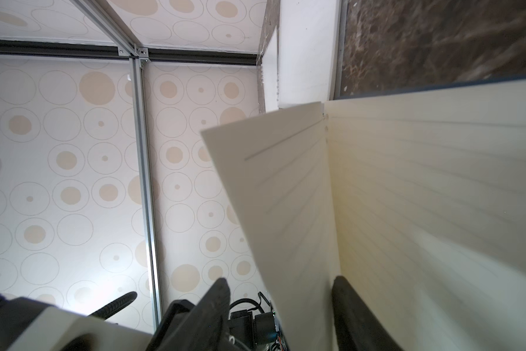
The TCP must translate sideways to align with the page at pixel column 482, row 303, by 0.074 m to the right.
